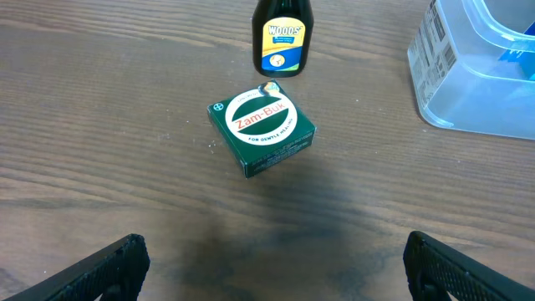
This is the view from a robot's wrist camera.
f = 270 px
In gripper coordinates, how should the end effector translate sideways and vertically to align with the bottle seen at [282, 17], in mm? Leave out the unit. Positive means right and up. (11, 72)
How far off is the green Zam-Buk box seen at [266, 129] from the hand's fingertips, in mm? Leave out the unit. 125
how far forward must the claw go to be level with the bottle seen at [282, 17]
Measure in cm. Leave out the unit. 17.3
